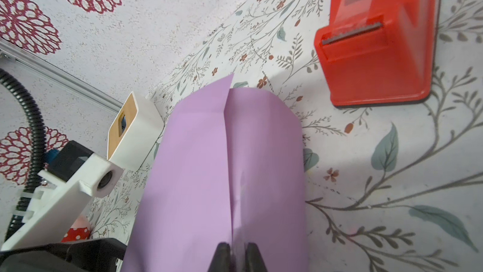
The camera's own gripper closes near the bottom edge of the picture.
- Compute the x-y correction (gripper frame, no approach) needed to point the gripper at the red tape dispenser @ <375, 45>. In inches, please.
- right: 3.0 in, up: 3.2 in
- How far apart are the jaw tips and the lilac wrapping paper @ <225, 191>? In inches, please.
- 1.2 in
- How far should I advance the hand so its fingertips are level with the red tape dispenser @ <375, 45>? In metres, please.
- 0.060 m
